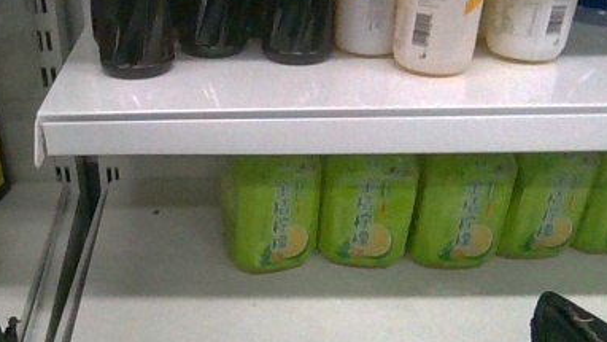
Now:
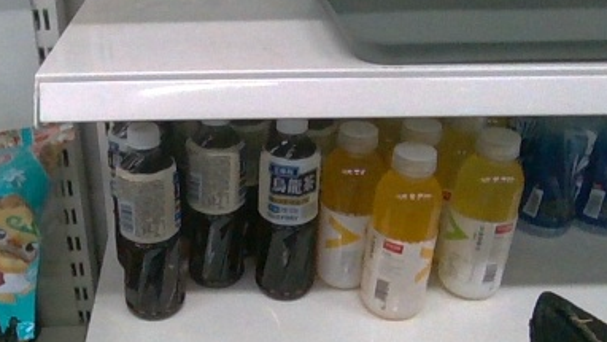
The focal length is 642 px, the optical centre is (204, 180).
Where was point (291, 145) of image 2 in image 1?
out of view
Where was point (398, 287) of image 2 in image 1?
[443, 20]
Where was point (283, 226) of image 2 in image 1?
out of view
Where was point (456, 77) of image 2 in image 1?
out of view
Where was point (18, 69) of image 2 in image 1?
out of view
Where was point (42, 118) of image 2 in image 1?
out of view
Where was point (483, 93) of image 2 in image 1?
out of view
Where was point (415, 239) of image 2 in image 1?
out of view
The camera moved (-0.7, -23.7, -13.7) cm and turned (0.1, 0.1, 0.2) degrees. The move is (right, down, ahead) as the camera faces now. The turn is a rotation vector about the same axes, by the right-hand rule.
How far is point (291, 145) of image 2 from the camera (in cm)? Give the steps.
Same point in image 1: out of view, so can't triangulate
Estimated depth ≈ 63.6 cm
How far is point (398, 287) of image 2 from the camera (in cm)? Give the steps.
Same point in image 1: (443, 20)
Lens distortion: small
Corrected for the turn = (443, 20) rotated by (-0.1, -0.1, -0.2) degrees = (441, 20)
Parallax in y = 20 − 287 = -267 px
Pixels from centre = 20 − 180 = -160 px
Depth = (focal length × move down − pixels from centre × move ahead) / parallax = (642 × (-23.7) − (-160) × (-13.7)) / (-267) = (-15215.4 − 2192) / (-267) = -17407.4 / (-267) = 65.2 cm
